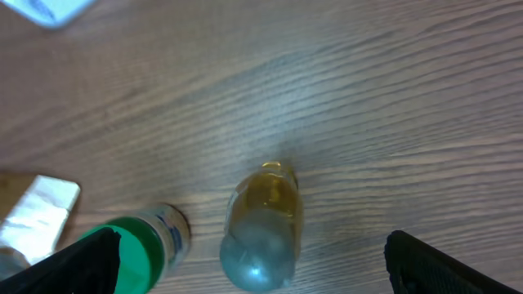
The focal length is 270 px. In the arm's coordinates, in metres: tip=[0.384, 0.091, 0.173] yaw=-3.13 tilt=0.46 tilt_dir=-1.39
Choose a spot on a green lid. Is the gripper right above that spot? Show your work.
Green lid: pixel (142, 261)
Where the gripper would land: (260, 235)
Gap right in the image ≈ -0.094 m
Gap up in the image ≈ -0.047 m
Image right, in the arm's axes = (cos(yaw), sin(yaw)) = (cos(-3.13), sin(-3.13)) = (-1.000, -0.012)
Image up, in the arm's axes = (-sin(yaw), cos(yaw)) = (0.012, -1.000)
Move = gap right × image right + gap up × image up = -0.094 × (-1.000, -0.012) + (-0.047) × (0.012, -1.000) = (0.093, 0.048) m
Target = tip + move = (0.384, 0.091) + (0.093, 0.048) = (0.477, 0.139) m
Distance to move = √(0.093² + 0.048²) = 0.105 m
Lined up (within 0.02 m)? 0.105 ≥ 0.02, so no
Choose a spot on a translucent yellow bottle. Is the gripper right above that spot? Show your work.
Translucent yellow bottle: pixel (264, 223)
Where the gripper would land: (260, 235)
Gap right in the image ≈ 0.001 m
Gap up in the image ≈ 0.004 m
Image right, in the arm's axes = (cos(yaw), sin(yaw)) = (cos(-3.13), sin(-3.13)) = (-1.000, -0.012)
Image up, in the arm's axes = (-sin(yaw), cos(yaw)) = (0.012, -1.000)
Move = gap right × image right + gap up × image up = 0.001 × (-1.000, -0.012) + 0.004 × (0.012, -1.000) = (-0.001, -0.004) m
Target = tip + move = (0.384, 0.091) + (-0.001, -0.004) = (0.383, 0.087) m
Distance to move = √((-0.001)² + (-0.004)²) = 0.004 m
Lined up (within 0.02 m)? 0.004 < 0.02, so yes
